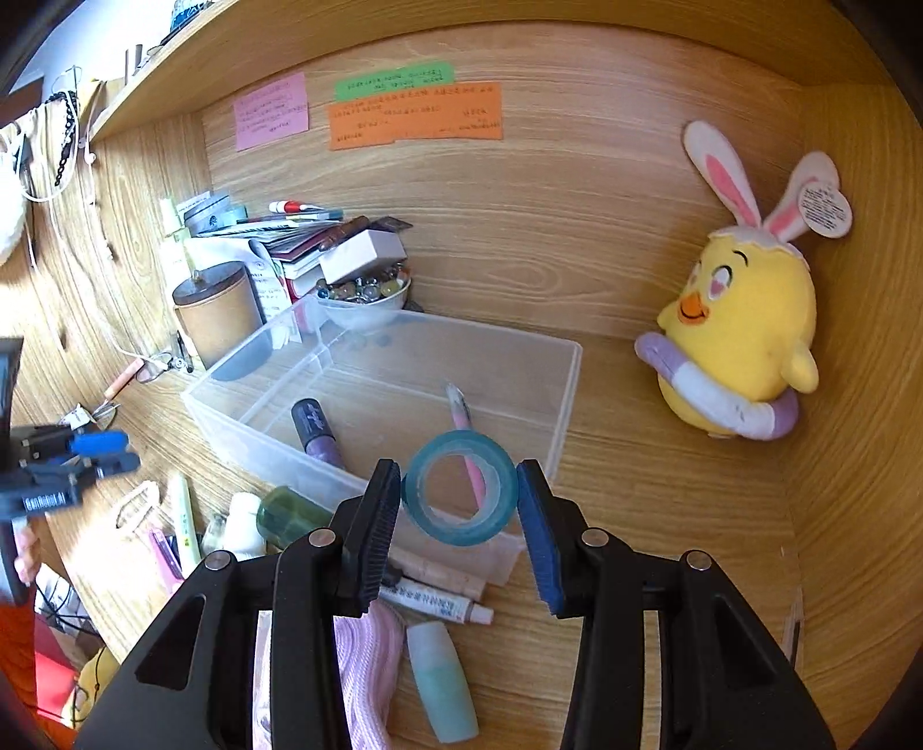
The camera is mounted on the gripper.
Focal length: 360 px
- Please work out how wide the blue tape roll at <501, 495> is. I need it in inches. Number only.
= 1.5
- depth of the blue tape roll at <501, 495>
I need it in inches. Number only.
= 4.3
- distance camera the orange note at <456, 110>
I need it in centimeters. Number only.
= 28.2
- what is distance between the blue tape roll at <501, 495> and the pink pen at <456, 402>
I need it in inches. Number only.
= 7.2
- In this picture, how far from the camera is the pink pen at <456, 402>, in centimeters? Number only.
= 29.1
